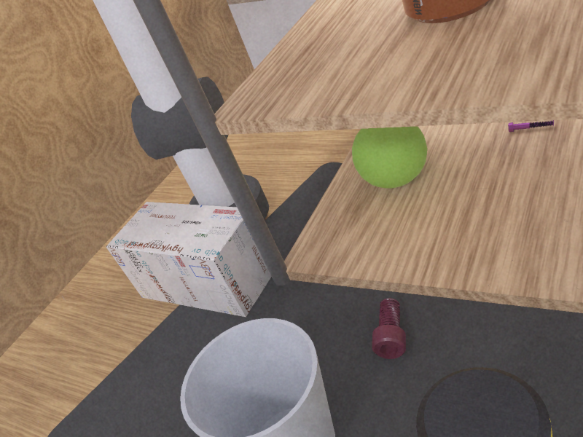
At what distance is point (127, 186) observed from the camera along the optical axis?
922 mm

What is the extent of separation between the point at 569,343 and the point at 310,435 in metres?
0.191

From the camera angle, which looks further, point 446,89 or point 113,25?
point 113,25

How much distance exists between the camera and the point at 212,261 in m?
0.480

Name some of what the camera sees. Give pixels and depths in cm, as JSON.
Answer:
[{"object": "bolt", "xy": [528, 125], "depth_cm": 56.9}, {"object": "box", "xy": [192, 257], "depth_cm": 49.2}]

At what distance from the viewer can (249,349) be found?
15.76 inches

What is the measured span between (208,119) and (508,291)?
0.846ft

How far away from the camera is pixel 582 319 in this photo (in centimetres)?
40.8

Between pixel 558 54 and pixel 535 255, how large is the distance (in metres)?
0.165

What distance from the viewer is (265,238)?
1.656 ft

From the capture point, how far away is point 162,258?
51.6 cm

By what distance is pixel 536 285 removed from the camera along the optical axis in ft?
1.408

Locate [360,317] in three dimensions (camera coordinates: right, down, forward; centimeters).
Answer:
(5.7, 8.1, 47.7)

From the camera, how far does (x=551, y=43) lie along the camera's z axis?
1.192 feet

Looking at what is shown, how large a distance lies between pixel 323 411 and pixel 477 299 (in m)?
0.163

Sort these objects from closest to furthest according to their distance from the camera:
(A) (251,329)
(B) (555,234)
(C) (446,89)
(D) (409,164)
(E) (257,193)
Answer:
1. (C) (446,89)
2. (A) (251,329)
3. (B) (555,234)
4. (D) (409,164)
5. (E) (257,193)

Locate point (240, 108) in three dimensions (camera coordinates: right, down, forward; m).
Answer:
(-0.039, -0.084, 0.443)

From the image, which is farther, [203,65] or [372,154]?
[203,65]
